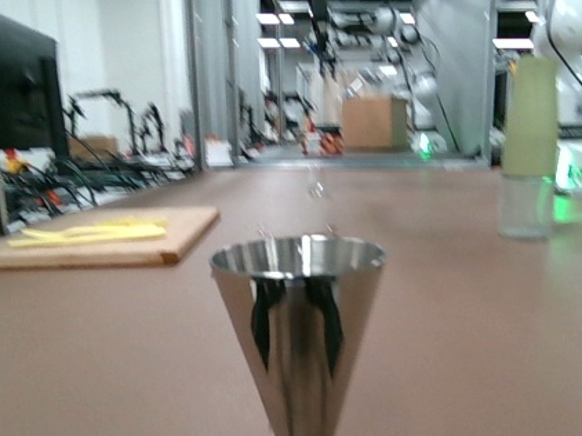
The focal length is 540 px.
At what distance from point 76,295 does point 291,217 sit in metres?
0.464

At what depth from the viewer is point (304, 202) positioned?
3.562ft

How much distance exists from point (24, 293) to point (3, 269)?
0.370 ft

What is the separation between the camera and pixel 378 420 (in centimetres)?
26.8

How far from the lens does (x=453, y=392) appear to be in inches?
11.53

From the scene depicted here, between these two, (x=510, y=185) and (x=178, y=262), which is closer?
(x=178, y=262)

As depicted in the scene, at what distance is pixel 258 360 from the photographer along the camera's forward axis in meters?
0.144

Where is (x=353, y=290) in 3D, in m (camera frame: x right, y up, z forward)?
(0.016, -0.019, 0.137)

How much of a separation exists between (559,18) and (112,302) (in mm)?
994

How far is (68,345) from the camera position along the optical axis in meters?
0.385

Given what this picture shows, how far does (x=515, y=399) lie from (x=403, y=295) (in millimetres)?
194

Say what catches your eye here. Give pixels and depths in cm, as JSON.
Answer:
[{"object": "jigger", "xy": [298, 318], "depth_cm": 13.4}]

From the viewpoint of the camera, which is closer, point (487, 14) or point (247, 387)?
point (247, 387)

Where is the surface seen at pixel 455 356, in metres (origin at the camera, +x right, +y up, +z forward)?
(0.109, -0.092, 0.341)

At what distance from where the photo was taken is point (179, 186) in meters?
1.458

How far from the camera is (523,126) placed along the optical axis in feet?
2.192

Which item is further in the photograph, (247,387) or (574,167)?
(574,167)

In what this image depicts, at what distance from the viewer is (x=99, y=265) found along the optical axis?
0.609 m
